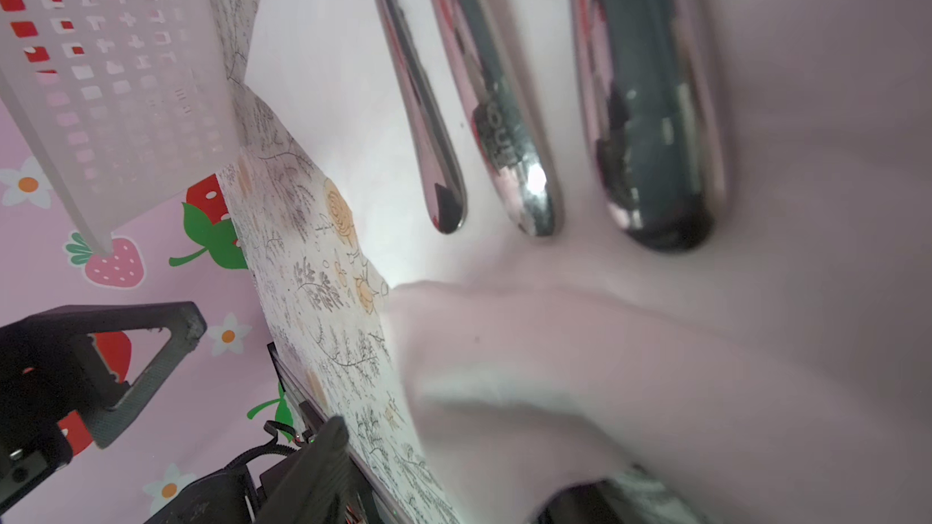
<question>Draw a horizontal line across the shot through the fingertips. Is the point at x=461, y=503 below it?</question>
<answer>Yes.</answer>
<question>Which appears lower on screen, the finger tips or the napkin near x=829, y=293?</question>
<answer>The finger tips are lower in the frame.</answer>
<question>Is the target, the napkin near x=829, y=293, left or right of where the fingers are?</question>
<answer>Confirmed: right.</answer>
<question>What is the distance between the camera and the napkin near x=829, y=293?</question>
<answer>The napkin near x=829, y=293 sits about 4.3cm away.</answer>
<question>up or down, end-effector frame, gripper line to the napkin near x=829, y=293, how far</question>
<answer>6.1cm up in the tool frame.</answer>
